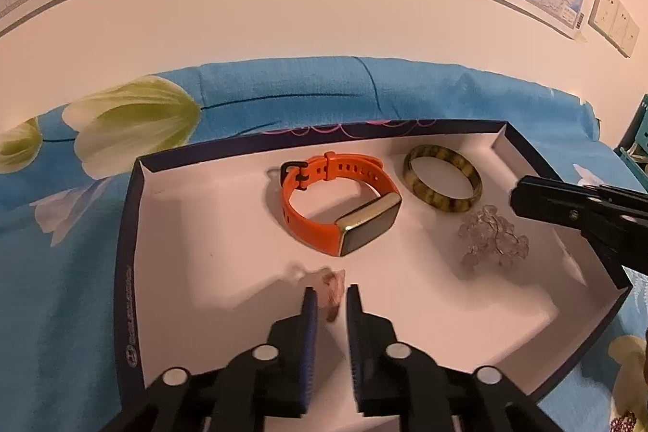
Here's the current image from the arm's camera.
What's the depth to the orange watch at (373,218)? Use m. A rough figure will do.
Around 0.15 m.
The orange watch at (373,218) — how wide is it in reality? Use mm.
67 mm
